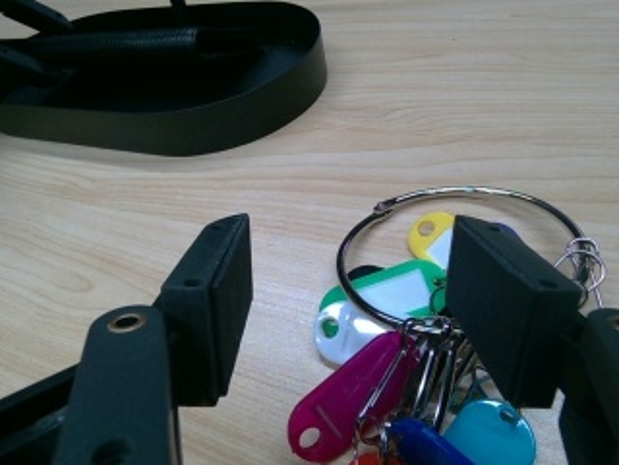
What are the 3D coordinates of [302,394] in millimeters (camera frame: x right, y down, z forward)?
(-2, 54, 139)

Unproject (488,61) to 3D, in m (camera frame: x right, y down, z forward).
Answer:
(0.114, -0.109, 0.265)

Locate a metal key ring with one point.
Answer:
(459, 192)

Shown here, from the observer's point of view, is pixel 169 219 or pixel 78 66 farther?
pixel 78 66

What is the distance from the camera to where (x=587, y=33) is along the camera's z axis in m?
0.27

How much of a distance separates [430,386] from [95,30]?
1.403 ft

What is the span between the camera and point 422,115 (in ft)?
0.78

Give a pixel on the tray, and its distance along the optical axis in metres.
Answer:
(159,124), 0.239 metres

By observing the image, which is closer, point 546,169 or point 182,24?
point 546,169

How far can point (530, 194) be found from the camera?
18.2 centimetres

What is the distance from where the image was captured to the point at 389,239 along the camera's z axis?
179 mm

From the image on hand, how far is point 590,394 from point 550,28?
0.977ft

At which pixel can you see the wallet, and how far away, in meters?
[111,45], 0.292 meters

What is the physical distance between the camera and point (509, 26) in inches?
11.51

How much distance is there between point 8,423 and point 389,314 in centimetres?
10.0

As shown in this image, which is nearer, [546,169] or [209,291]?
[209,291]

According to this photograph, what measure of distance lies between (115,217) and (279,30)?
200 mm

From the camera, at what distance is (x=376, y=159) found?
0.22 m

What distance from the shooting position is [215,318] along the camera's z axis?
7.5 centimetres

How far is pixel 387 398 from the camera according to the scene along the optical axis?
12.1 centimetres
